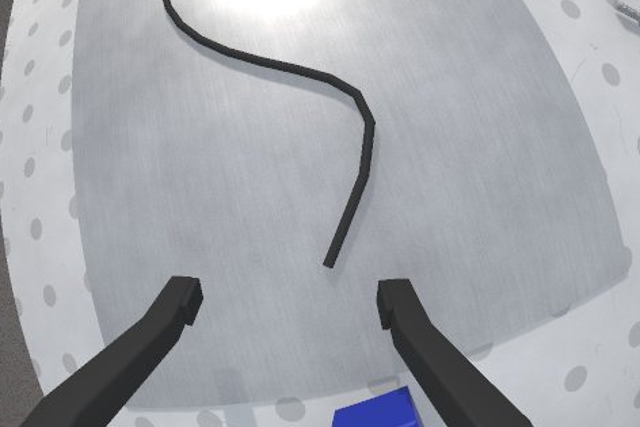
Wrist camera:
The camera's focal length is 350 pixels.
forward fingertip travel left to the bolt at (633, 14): 2.0 in
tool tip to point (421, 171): 2.7 in
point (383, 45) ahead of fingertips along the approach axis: 2.3 in
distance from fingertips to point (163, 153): 3.4 in
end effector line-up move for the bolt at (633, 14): right 7.7 in and up 5.1 in
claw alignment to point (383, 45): right 1.6 in and up 3.4 in
